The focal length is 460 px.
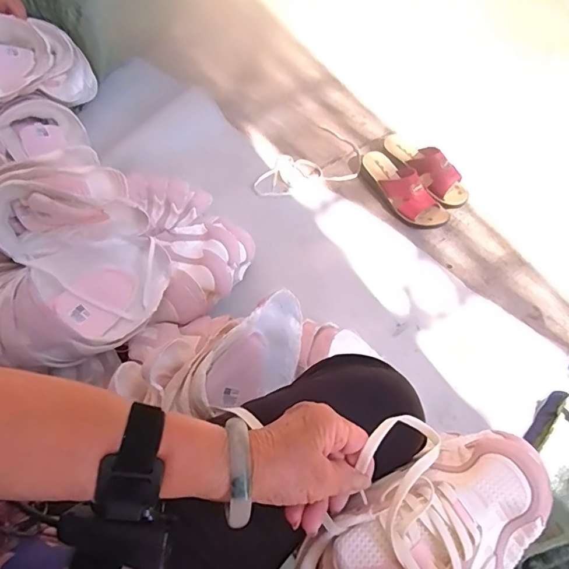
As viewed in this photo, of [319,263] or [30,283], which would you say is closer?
[30,283]

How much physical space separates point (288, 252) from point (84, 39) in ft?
2.22

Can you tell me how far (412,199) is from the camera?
0.94 metres

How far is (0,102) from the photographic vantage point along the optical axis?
0.87 metres

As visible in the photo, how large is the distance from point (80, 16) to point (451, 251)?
954 mm

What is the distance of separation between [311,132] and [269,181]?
7.33 inches

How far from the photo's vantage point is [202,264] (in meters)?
0.78

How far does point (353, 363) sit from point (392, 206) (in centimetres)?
61.4

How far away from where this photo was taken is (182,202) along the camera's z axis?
32.36 inches

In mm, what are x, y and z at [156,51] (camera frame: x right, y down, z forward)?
(-313, -569, 1120)

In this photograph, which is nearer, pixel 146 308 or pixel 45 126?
pixel 146 308

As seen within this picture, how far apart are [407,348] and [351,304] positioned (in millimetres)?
132

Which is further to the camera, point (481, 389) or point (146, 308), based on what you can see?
point (481, 389)

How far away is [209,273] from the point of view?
77.2 cm

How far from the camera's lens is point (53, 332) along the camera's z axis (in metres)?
0.60

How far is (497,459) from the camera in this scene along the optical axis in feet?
1.17

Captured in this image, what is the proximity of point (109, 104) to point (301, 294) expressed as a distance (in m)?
0.64

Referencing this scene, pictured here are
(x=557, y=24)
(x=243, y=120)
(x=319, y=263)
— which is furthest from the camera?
(x=557, y=24)

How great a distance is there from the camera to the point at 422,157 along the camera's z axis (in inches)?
39.95

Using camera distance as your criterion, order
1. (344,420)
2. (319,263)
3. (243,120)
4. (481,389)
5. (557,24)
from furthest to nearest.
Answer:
1. (557,24)
2. (243,120)
3. (319,263)
4. (481,389)
5. (344,420)

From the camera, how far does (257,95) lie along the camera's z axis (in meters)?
1.14

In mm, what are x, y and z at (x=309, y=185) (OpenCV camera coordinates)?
(56, -219, 1011)

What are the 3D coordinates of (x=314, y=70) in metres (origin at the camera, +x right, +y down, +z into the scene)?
(0.078, -0.553, 1.184)
